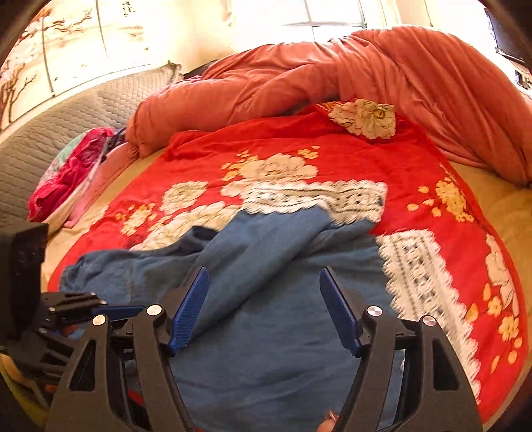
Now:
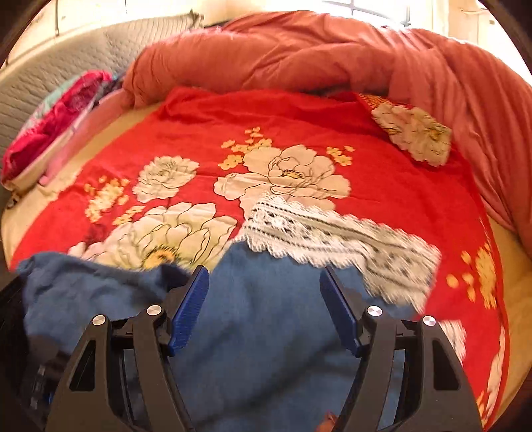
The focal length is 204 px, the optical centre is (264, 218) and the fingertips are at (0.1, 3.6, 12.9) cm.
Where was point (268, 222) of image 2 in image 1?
[259, 197]
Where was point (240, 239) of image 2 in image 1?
[241, 209]
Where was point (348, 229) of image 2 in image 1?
[313, 190]
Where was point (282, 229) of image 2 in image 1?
[268, 199]
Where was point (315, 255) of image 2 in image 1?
[291, 207]
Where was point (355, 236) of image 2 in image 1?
[319, 193]
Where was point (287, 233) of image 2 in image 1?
[271, 201]
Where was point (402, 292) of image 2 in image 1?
[359, 213]
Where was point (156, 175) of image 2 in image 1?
[176, 196]
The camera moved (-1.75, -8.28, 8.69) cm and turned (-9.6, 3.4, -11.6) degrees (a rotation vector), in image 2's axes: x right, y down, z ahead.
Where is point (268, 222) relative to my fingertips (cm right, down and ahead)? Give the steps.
In image 1: (259, 197)
Lens distortion: small
Without the rotation = (259, 197) rotated by (9.6, -3.4, 11.6) degrees = (255, 160)
Shift in y = 160 − 222 = -62 px
Pixels from centre = 160 − 218 = -58 px
Depth = (focal length × move down − pixels from centre × move ahead) / shift = (204 × (-8.28) − (-58) × 8.69) / (-62) = (-1689.12 − (-504.02)) / (-62) = -1185.1 / (-62) = 19.1 cm
Right of the camera = (x − centre x) × depth / focal length = (268 − 264) × 19.1 / 204 = 0.4 cm
Down from the camera = (y − centre y) × depth / focal length = (222 − 218) × 19.1 / 204 = 0.4 cm
From the fingertips = (right, down, depth) − fingertips = (0.4, 0.4, 19.1) − (0.1, 3.6, 12.9) = (0.3, -3.2, 6.2) cm
Would closing now pinch that exact spot? no
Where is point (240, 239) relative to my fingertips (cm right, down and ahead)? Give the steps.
In image 1: (241, 209)
Lens distortion: small
Without the rotation = (241, 209) rotated by (9.6, -3.4, 11.6) degrees = (234, 168)
Shift in y = 168 − 239 = -71 px
Pixels from centre = 168 − 218 = -50 px
Depth = (focal length × move down − pixels from centre × move ahead) / shift = (204 × (-8.28) − (-50) × 8.69) / (-71) = (-1689.12 − (-434.5)) / (-71) = -1254.62 / (-71) = 17.7 cm
Right of the camera = (x − centre x) × depth / focal length = (240 − 264) × 17.7 / 204 = -2.1 cm
Down from the camera = (y − centre y) × depth / focal length = (239 − 218) × 17.7 / 204 = 1.8 cm
From the fingertips = (right, down, depth) − fingertips = (-2.1, 1.8, 17.7) − (0.1, 3.6, 12.9) = (-2.2, -1.8, 4.8) cm
Would closing now pinch that exact spot? no
